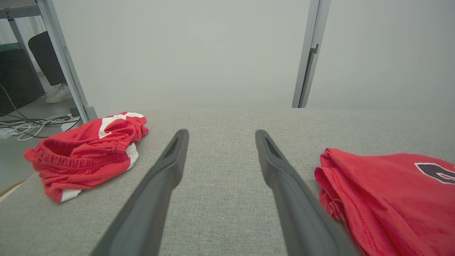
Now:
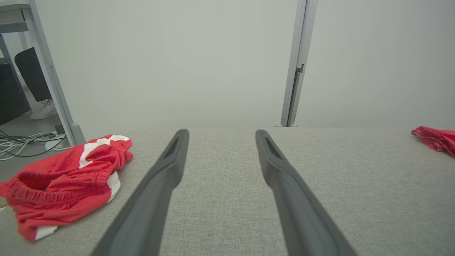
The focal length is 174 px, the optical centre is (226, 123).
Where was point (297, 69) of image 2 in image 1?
[311, 49]
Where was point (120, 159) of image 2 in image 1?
[137, 132]
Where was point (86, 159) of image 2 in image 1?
[105, 131]
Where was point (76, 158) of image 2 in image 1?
[95, 130]
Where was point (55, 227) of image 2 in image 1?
[79, 190]
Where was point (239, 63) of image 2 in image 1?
[250, 43]
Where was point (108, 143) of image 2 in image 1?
[124, 118]
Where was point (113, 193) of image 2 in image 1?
[132, 162]
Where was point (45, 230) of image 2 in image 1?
[70, 193]
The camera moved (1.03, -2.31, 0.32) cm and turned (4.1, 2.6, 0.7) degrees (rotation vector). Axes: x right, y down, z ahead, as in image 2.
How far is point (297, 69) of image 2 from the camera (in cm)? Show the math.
Same point in image 1: (311, 49)
Lens distortion: small
Without the rotation = (311, 49) rotated by (-4.1, -2.6, -0.7) degrees = (299, 64)
Disparity in y = 64 - 69 = -5 px, too small to triangulate
Depth ≈ 71.0 cm
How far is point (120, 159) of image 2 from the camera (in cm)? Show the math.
Same point in image 1: (137, 132)
Lens distortion: small
Without the rotation = (137, 132) rotated by (-4.1, -2.6, -0.7) degrees = (126, 146)
Disparity in y = 146 - 159 = -13 px
Pixels from centre = 146 - 123 = 23 px
Depth = (focal length * move down - pixels from centre * move ahead) / disparity = (174 * (-2.31) - 23 * 0.32) / (-13) = (-401.94 - 7.36) / (-13) = -409.3 / (-13) = 31.5 cm
